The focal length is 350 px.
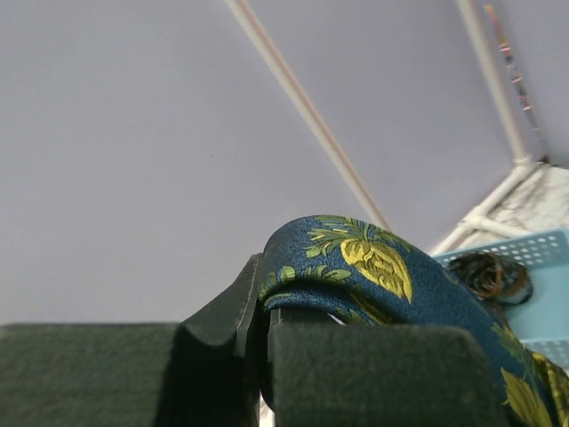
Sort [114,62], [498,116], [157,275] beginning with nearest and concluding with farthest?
[114,62]
[157,275]
[498,116]

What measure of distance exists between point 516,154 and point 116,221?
890mm

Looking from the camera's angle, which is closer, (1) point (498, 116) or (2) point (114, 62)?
(2) point (114, 62)

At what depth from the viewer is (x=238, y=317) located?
0.08 meters

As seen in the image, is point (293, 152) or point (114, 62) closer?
point (114, 62)

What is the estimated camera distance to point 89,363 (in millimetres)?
32

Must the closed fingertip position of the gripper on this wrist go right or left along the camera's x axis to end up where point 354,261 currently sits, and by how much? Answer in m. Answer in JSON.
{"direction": "right", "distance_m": 0.025}

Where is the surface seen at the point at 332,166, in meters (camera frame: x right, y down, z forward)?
(0.094, -0.105, 0.720)

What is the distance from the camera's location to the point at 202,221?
0.68 metres

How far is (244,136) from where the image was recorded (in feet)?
2.14

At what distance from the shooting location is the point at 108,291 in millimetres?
677

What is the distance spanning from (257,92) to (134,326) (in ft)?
2.11

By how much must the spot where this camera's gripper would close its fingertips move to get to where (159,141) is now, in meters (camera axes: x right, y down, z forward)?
(-0.219, -0.153, 0.465)

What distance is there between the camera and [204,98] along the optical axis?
61.1 centimetres

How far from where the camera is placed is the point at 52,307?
2.164 feet

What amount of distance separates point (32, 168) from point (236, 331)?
658 millimetres

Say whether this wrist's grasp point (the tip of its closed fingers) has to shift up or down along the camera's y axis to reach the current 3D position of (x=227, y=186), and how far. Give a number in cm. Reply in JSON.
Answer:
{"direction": "up", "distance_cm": 8.0}

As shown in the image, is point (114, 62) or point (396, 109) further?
point (396, 109)

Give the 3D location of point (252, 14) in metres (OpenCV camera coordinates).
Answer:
(-0.059, -0.339, 0.577)

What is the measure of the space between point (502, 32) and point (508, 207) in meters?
0.37

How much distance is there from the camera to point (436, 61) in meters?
0.69

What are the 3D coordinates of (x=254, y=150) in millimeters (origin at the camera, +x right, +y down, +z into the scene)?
(-62, -128, 666)

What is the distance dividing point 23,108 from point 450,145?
804 mm

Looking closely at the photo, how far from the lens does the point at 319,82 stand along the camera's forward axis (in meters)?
0.64

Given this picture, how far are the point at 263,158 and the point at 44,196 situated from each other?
1.274 ft

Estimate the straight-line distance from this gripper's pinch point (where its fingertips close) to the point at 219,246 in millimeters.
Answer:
578

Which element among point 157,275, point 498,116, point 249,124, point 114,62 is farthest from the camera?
point 498,116
